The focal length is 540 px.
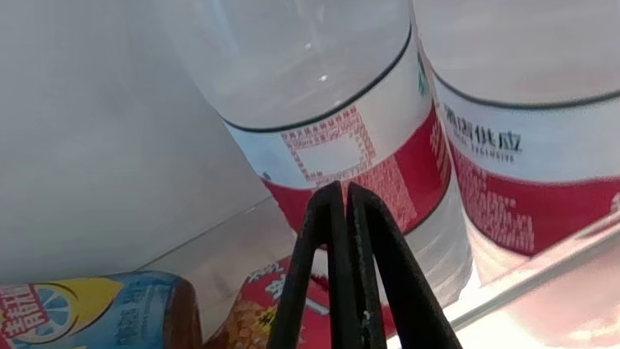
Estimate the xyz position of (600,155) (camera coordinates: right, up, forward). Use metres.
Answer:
(0.071, 0.004, 0.132)

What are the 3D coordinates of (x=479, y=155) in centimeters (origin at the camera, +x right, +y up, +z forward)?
(4.7, 0.5, 15.0)

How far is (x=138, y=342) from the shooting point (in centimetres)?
18.0

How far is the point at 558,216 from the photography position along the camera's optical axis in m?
0.149

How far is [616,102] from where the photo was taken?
12.2 cm

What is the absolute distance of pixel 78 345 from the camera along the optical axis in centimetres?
17.9

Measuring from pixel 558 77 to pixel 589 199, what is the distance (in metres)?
0.038

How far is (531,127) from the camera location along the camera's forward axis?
13.2cm

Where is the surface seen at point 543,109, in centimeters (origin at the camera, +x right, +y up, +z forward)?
(5.5, 1.5, 12.7)

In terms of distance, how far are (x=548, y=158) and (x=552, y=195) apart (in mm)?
13

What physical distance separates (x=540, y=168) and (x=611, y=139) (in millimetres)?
18

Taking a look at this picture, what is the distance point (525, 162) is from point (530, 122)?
0.046ft

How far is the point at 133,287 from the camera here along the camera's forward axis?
0.214 m

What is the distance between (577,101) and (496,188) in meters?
0.038

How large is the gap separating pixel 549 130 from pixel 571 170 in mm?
14

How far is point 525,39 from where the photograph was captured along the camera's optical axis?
12.2cm

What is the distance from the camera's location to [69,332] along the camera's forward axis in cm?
18.7

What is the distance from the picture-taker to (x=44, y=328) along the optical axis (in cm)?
19.0
